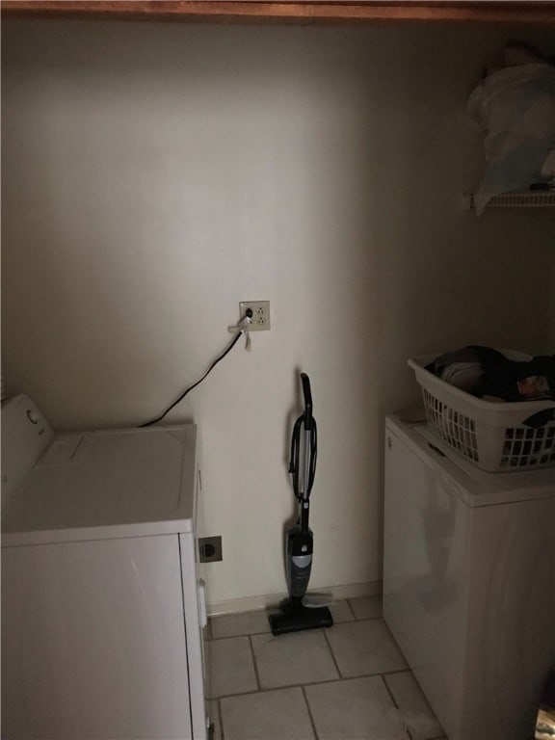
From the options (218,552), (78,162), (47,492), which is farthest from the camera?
(218,552)

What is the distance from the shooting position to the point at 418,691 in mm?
1791

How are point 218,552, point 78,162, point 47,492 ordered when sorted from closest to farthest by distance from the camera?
point 47,492, point 78,162, point 218,552

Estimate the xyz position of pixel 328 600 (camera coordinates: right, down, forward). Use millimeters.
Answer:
(184, 840, 2164)

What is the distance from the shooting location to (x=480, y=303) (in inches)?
79.8

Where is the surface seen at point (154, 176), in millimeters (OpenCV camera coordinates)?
(-364, -573, 1763)

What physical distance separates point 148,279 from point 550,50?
1.44 m

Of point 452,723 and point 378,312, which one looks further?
point 378,312

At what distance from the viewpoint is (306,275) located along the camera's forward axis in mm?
1906

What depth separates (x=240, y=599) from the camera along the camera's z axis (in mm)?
2139

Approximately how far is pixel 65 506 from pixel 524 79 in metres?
1.67

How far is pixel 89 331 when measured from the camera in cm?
184

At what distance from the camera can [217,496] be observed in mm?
2027

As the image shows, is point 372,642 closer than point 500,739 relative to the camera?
No

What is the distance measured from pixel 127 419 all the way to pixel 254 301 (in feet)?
1.84

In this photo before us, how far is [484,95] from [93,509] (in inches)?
62.3

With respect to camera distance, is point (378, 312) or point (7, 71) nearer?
point (7, 71)

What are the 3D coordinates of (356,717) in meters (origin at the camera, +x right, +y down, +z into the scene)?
(0.23, 1.00, 1.71)

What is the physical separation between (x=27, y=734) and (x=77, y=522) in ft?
1.72

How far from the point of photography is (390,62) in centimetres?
181

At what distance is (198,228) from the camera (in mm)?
1816

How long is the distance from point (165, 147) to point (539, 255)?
1.28 meters

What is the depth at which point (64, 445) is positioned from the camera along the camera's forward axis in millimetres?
1756
